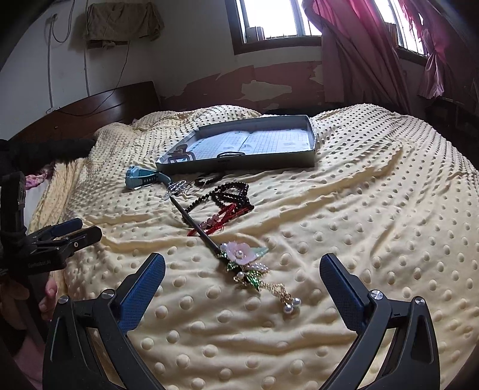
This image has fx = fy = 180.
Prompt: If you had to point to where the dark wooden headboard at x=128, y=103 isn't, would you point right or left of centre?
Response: Right

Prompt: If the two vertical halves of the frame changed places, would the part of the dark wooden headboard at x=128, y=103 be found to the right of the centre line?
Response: Yes

